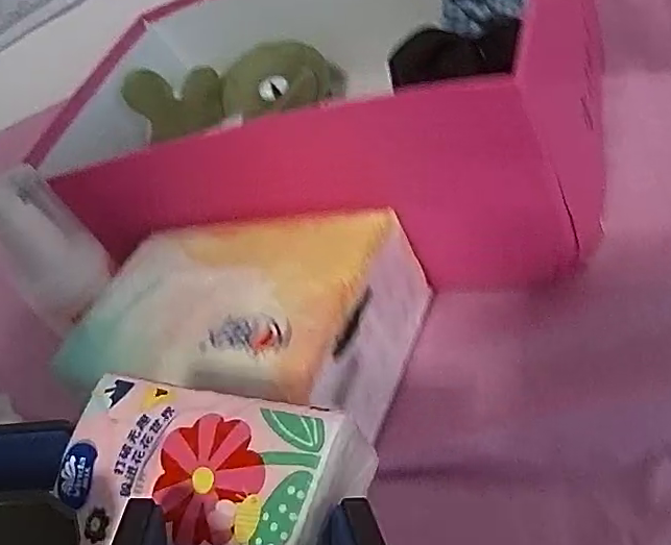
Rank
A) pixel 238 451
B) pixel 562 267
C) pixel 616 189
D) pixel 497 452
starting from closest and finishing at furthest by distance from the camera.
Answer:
pixel 238 451 < pixel 497 452 < pixel 562 267 < pixel 616 189

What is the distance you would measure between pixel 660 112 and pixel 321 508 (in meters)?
0.255

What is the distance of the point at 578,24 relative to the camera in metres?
0.248

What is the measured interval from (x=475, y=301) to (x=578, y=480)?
3.49 inches

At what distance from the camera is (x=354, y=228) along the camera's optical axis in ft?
0.731

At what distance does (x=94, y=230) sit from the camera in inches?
12.04

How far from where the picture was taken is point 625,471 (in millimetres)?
169

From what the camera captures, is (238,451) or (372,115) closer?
(238,451)

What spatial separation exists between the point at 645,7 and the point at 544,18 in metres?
0.154

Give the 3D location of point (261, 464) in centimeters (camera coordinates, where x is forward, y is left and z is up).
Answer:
(11.5, 1.3, -3.6)

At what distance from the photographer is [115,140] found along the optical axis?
1.268 ft

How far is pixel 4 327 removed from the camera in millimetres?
411

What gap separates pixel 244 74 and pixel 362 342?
209 mm

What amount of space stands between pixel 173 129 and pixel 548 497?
11.39 inches

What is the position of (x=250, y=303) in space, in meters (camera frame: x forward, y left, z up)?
(0.208, 0.027, -0.010)

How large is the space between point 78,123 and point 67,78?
0.791ft

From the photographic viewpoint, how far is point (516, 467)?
18.6 centimetres

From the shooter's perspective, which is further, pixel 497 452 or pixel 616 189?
pixel 616 189

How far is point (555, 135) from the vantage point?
19.3 cm

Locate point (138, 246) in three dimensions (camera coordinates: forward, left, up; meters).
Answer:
(0.304, 0.095, 0.014)

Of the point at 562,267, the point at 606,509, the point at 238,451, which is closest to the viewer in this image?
the point at 238,451

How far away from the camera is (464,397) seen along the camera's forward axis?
0.214 m

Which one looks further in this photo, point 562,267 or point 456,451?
point 562,267
